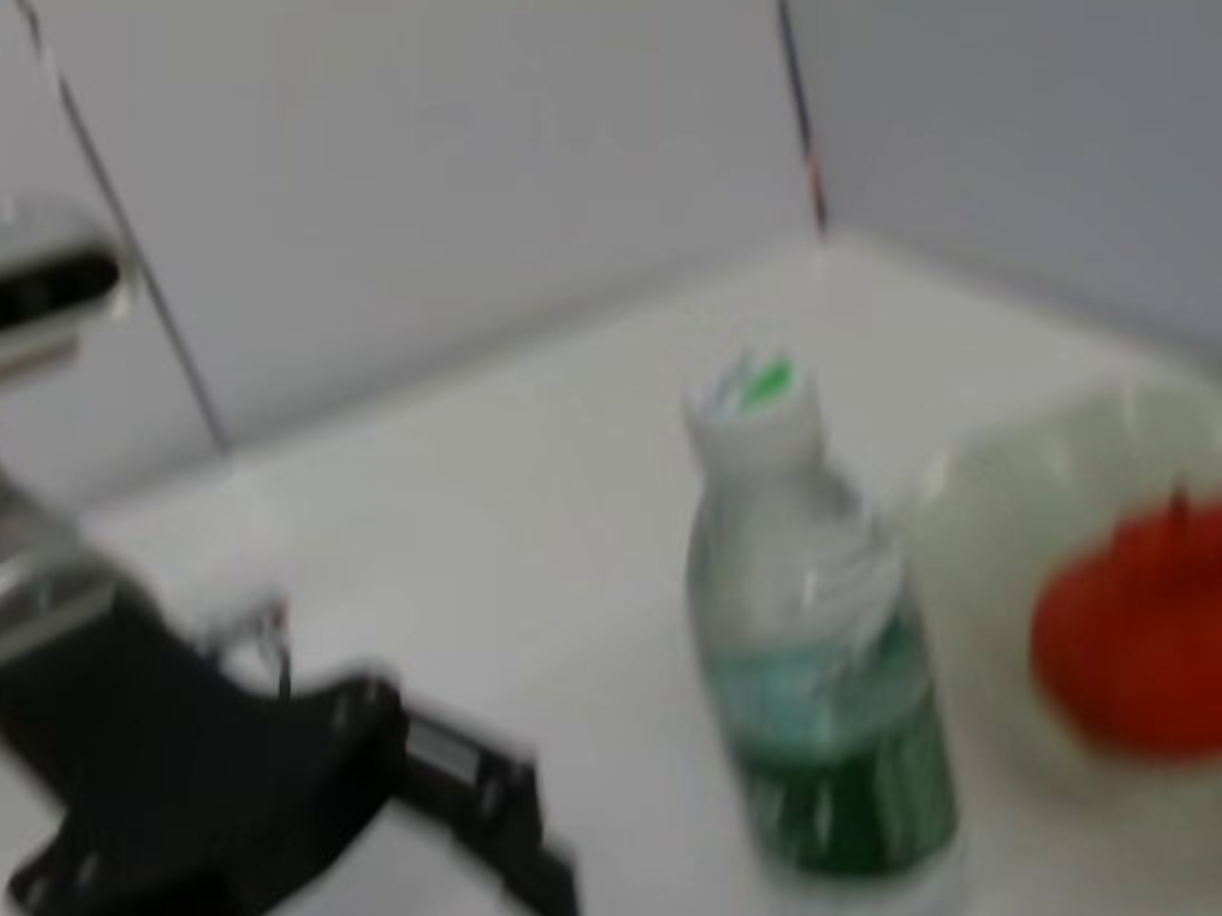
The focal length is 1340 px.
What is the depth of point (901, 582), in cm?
33.5
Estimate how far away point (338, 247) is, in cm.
79.5
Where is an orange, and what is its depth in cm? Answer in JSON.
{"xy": [1138, 637], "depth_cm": 39.2}
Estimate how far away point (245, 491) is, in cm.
71.3
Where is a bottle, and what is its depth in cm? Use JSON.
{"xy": [815, 715], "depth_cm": 33.8}
